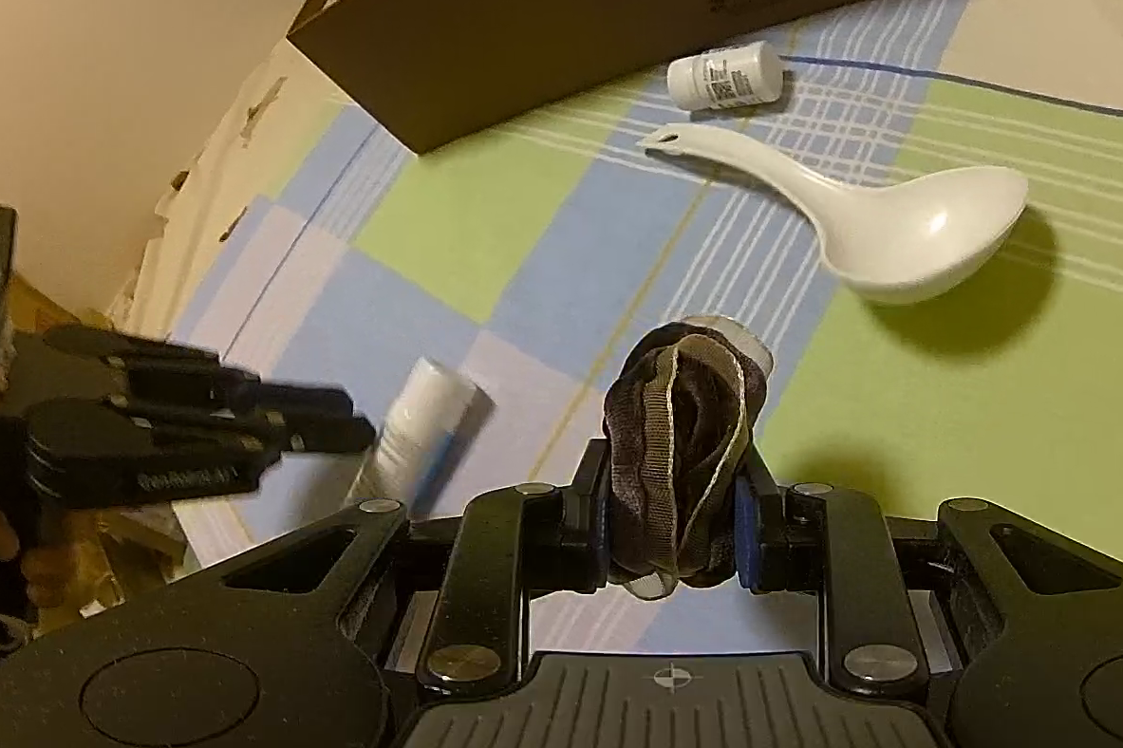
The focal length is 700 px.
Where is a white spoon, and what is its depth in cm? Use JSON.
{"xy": [873, 220], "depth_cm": 22.5}
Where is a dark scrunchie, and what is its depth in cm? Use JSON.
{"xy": [683, 467], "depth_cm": 11.7}
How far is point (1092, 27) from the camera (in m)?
0.243
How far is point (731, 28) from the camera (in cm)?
32.8
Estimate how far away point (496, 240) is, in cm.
34.2
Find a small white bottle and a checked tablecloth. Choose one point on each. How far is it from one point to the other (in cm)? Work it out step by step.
Small white bottle: pixel (726, 78), depth: about 29.3 cm
Checked tablecloth: pixel (1101, 391), depth: about 18.5 cm
Gap across the image: about 16.3 cm
Depth gap = 29.3 - 18.5 = 10.8 cm
Distance = sqrt(gap across the image^2 + depth gap^2) = sqrt(16.3^2 + 10.8^2) = 19.6 cm
